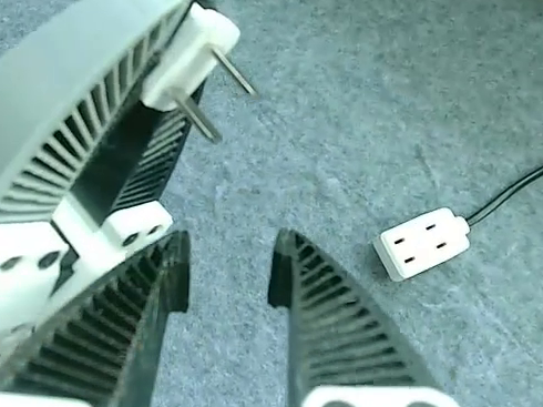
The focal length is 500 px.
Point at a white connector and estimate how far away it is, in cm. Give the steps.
Position in the image: (427, 241)
Opposite edges: (381, 261), (467, 223)
Span in pixels = √((467 - 381)² + (261 - 223)²) = 94 px
True span ≈ 5.9 cm
Depth = focal length · true span / span in pixels = 500 · 5.9 / 94 = 31.4 cm
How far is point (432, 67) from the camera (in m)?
0.355
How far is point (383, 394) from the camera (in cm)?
7.9
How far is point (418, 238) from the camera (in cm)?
31.0
